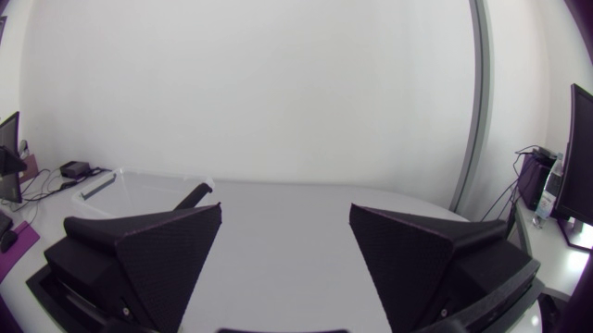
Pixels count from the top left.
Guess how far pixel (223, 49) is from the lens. Pixel (223, 49) sits about 61.9 centimetres away.
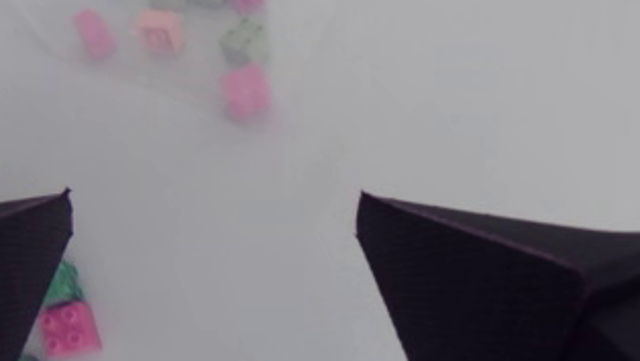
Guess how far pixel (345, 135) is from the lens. Pixel (345, 135) sits about 33.2 centimetres away.
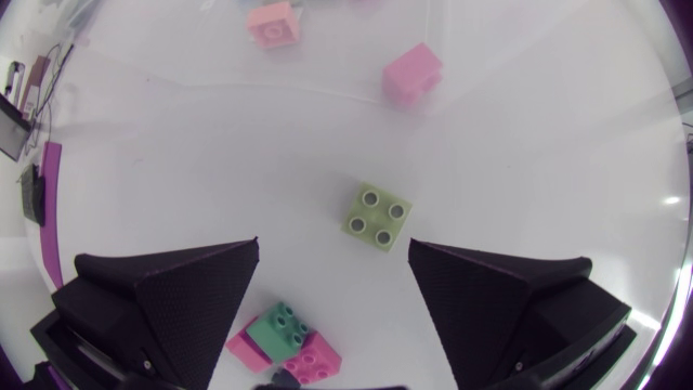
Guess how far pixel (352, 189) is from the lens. Pixel (352, 189) sits about 15.6 centimetres away.
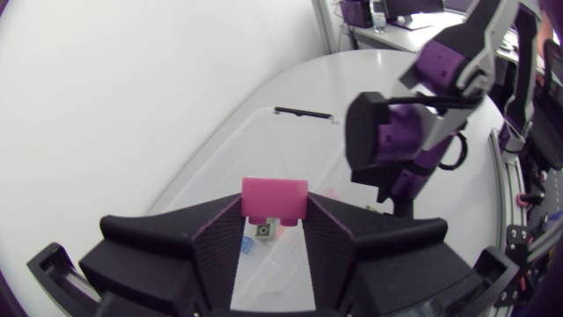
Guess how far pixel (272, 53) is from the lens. Pixel (272, 53) sits about 89.5 centimetres away.
